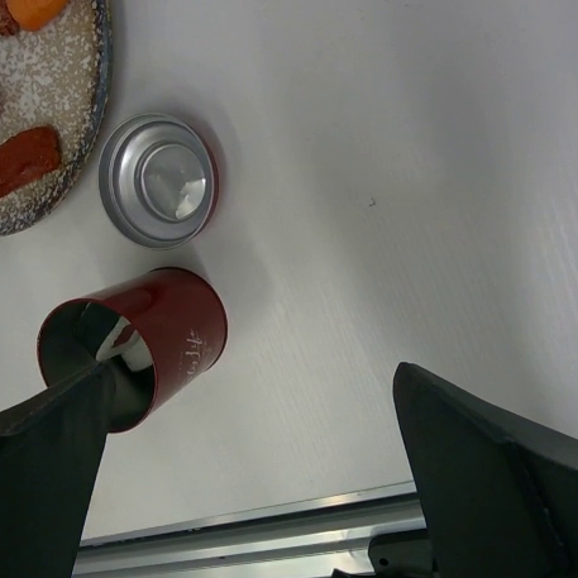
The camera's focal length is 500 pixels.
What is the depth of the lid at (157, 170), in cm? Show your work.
True span ≈ 8.8 cm
Endpoints: (157, 114), (157, 248)
Span in pixels = 248 - 114 = 134 px
Distance = focal length * true span / span in pixels = 500 * 8.8 / 134 = 32.8 cm
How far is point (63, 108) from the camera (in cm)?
35.5
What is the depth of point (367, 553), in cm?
36.3
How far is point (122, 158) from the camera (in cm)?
34.0
